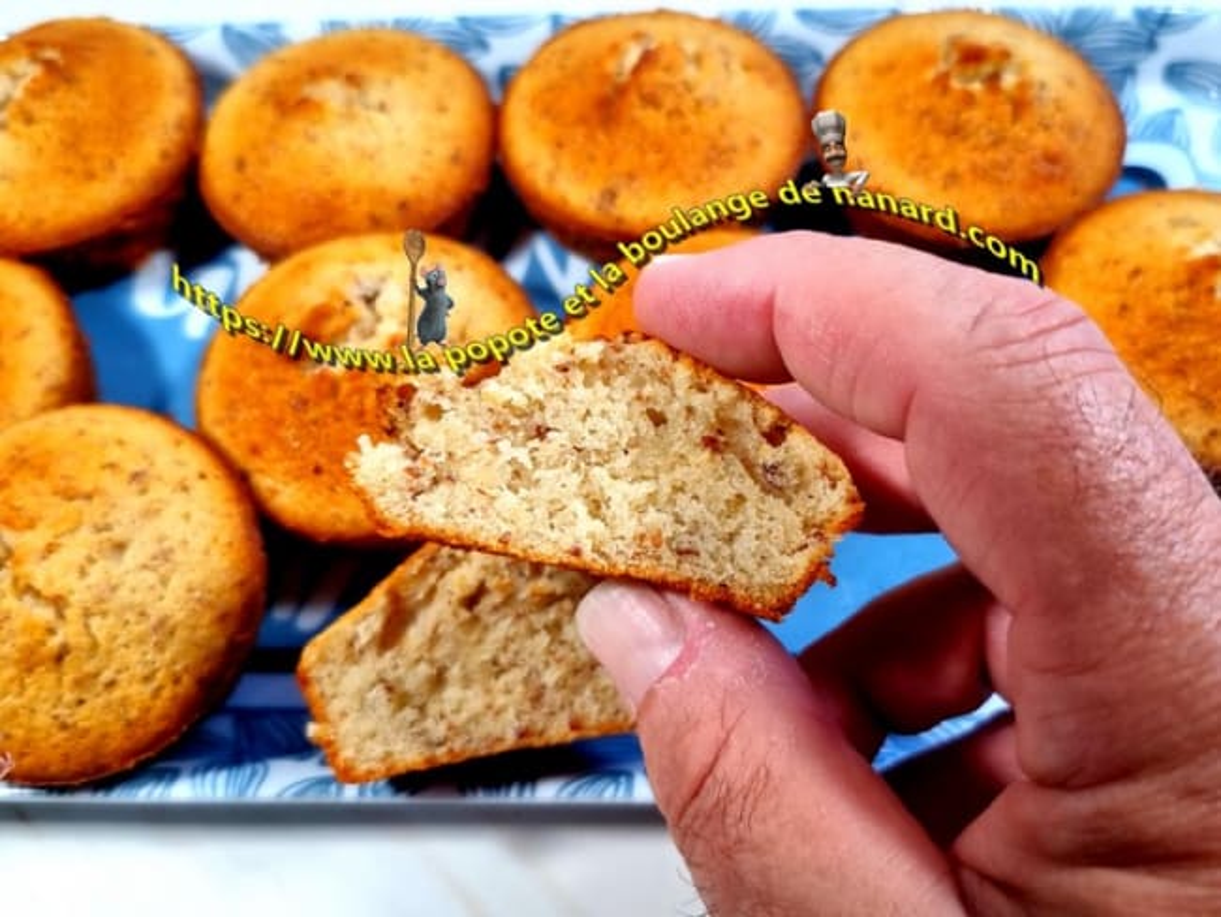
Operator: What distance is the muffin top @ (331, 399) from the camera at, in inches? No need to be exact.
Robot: about 12 inches
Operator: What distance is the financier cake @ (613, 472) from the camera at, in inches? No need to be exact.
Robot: about 10 inches
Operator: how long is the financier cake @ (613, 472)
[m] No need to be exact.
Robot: about 0.07 metres
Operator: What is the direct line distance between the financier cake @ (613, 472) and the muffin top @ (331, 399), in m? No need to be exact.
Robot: about 0.08 metres
